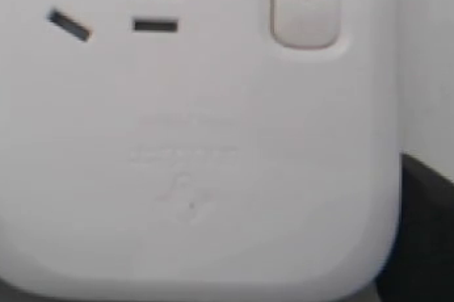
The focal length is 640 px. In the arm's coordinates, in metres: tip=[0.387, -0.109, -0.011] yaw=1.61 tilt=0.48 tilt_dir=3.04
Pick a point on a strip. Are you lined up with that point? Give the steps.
Strip: pixel (179, 99)
Spot straight below the gripper: (185, 228)
Error right in the picture ≈ -0.002 m
Error up in the picture ≈ 0.022 m
Picture right, in the arm's axes = (cos(yaw), sin(yaw)) = (cos(1.61), sin(1.61)) = (-0.039, 0.999)
Picture up, in the arm's axes = (-sin(yaw), cos(yaw)) = (-0.999, -0.039)
Move = error right × picture right + error up × picture up = -0.002 × (-0.039, 0.999) + 0.022 × (-0.999, -0.039) = (-0.022, -0.003) m
Goal = tip + move = (0.387, -0.109) + (-0.022, -0.003) = (0.365, -0.112) m
Distance to move = √((-0.022)² + (-0.003)²) = 0.022 m
Lined up (within 0.02 m)? 0.022 ≥ 0.02, so no
